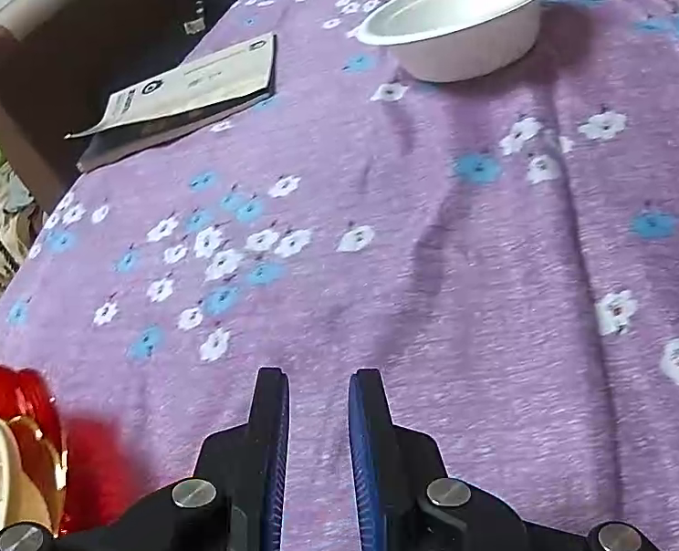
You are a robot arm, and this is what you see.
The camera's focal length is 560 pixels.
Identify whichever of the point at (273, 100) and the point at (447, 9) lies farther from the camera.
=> The point at (273, 100).
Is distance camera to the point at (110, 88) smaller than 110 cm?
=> No.
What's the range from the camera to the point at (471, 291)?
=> 22.7 cm.
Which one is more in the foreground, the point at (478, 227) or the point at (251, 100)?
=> The point at (478, 227).
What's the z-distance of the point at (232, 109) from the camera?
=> 43.9 cm.
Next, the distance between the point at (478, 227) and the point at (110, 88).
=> 141.3 cm.
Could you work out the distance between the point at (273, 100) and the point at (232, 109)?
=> 3.9 cm.
